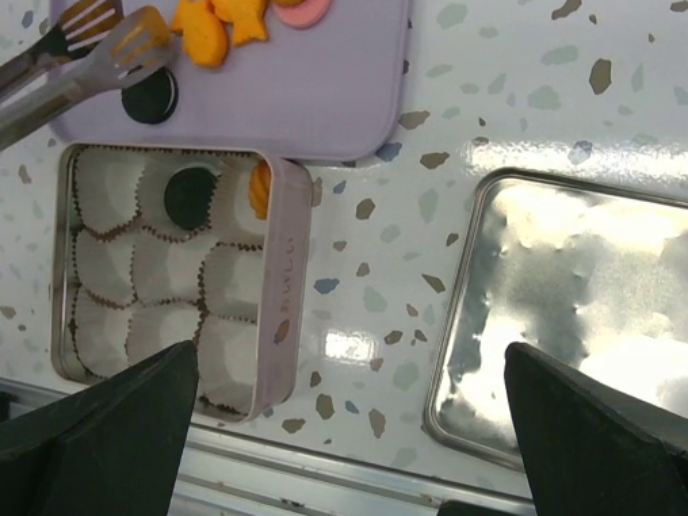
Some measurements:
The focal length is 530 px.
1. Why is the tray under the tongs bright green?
It's actually pale purple.
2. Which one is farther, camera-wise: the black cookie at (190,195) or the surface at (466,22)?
black cookie at (190,195)
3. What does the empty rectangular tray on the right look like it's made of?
It looks like shiny metal.
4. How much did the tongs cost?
The photo gives no way to tell what the tongs cost.
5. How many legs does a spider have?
A spider has eight legs.
